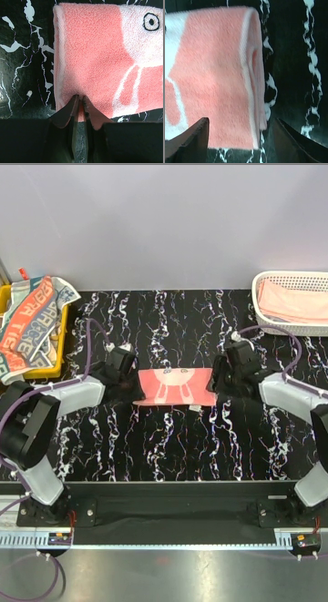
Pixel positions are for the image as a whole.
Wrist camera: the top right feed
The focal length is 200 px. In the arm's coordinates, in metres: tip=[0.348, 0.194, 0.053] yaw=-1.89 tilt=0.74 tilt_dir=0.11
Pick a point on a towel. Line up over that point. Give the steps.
Towel: pixel (195, 80)
Where the gripper would land: (248, 115)
Error right in the image ≈ -0.048 m
Error up in the image ≈ 0.030 m
Image right, in the arm's axes = (cos(yaw), sin(yaw)) = (cos(-1.89), sin(-1.89)) = (-0.314, -0.949)
Image up, in the arm's axes = (-sin(yaw), cos(yaw)) = (0.949, -0.314)
Move = error right · image right + error up · image up = -0.048 · (-0.314, -0.949) + 0.030 · (0.949, -0.314) = (0.044, 0.036) m
Goal = tip + move = (0.348, 0.194) + (0.044, 0.036) = (0.392, 0.230) m
Length of the move = √(0.044² + 0.036²) = 0.057 m
Lined up before moving (within 0.02 m)? 0.057 ≥ 0.02, so no
